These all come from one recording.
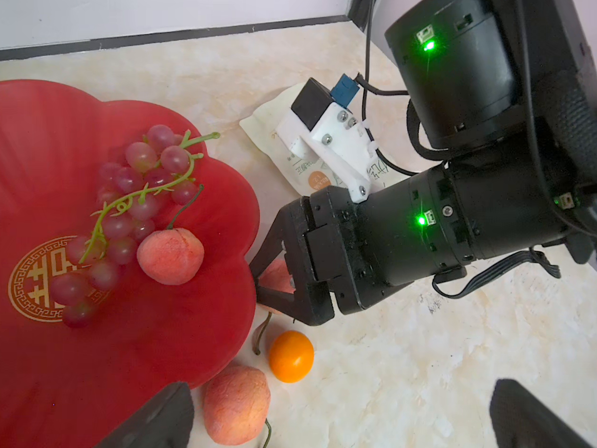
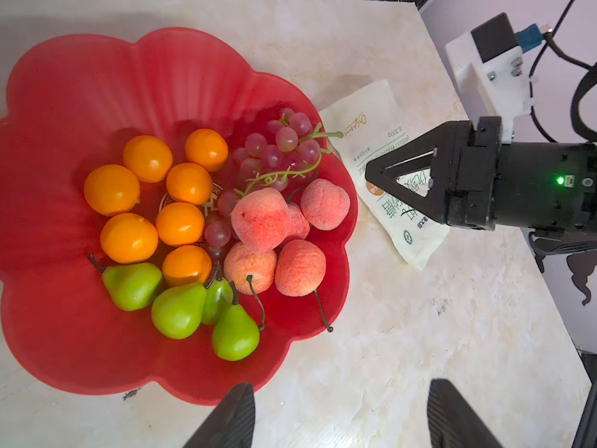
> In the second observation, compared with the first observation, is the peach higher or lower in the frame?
higher
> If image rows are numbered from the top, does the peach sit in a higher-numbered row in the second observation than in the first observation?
no
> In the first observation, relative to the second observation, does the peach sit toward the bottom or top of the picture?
bottom
